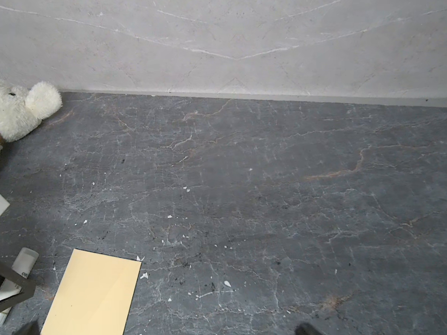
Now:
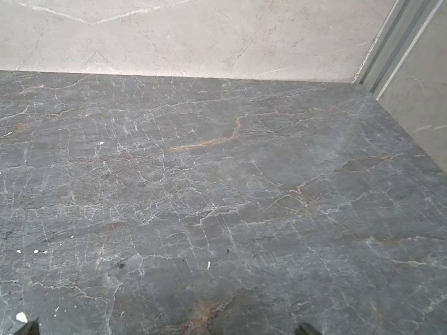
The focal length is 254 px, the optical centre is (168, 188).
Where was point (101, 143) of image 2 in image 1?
[250, 170]
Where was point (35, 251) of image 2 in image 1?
[225, 246]
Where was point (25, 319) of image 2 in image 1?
[229, 284]
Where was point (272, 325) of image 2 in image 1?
[378, 314]
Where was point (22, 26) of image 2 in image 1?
[181, 63]
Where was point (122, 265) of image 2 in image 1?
[279, 263]
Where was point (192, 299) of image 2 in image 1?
[325, 290]
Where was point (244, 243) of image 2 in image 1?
[362, 260]
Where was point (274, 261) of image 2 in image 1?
[383, 276]
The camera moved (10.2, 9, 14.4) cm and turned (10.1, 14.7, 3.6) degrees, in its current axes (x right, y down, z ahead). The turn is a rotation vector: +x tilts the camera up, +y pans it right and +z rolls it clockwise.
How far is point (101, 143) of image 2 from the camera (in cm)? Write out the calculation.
Same point in image 1: (250, 170)
Lens distortion: small
Without the rotation = (250, 170) rotated by (-10.1, -14.7, -3.6) degrees = (182, 212)
Shift in x = 182 − 101 = 81 px
Pixels from centre = 182 − 168 = 14 px
Depth = (focal length × move right − pixels from centre × move ahead) ÷ shift = (254 × 10.2 − 14 × 14.4) ÷ 81 = (2590.8 − 201.6) ÷ 81 = 2389.2 ÷ 81 = 29.5 cm
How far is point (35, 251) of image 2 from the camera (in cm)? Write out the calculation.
Same point in image 1: (225, 246)
Lens distortion: small, but non-square pixels can throw off triangulation
Depth by eye ≈ 20.2 cm
